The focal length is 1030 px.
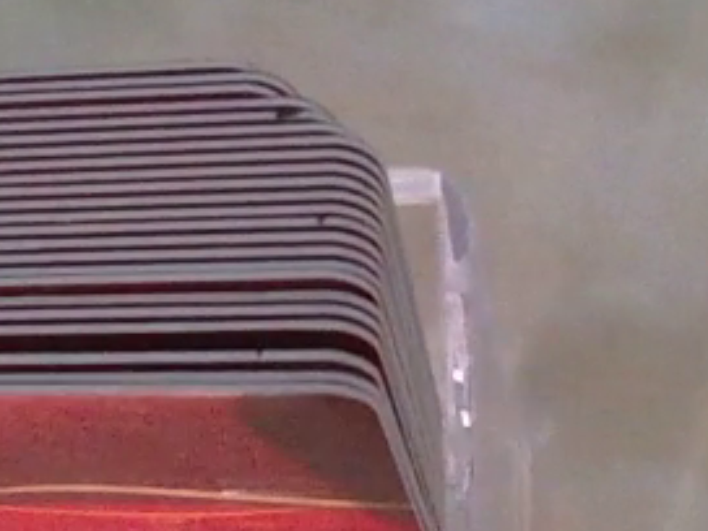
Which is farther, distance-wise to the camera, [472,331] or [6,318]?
[472,331]

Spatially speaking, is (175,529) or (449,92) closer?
(175,529)

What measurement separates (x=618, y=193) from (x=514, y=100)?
0.019 meters

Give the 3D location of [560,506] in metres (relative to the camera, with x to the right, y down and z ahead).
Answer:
(0.029, 0.033, 0.137)

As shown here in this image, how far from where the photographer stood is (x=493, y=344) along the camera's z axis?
0.462ft

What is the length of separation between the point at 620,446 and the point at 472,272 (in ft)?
0.103

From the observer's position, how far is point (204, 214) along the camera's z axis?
0.212ft

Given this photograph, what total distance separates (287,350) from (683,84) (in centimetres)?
9.6

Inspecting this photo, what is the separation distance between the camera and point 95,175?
2.64 inches

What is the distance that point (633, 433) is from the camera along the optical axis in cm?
13.6

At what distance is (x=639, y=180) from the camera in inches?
5.47

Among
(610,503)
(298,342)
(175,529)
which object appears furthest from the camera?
(610,503)

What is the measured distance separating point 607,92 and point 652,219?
0.061ft

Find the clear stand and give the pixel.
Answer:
(456, 261)

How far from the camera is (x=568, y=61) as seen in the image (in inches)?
5.61

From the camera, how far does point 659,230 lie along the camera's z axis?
13.8 centimetres

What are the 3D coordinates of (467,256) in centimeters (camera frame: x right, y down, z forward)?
(1.6, -0.1, 14.1)

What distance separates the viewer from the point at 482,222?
0.468 feet
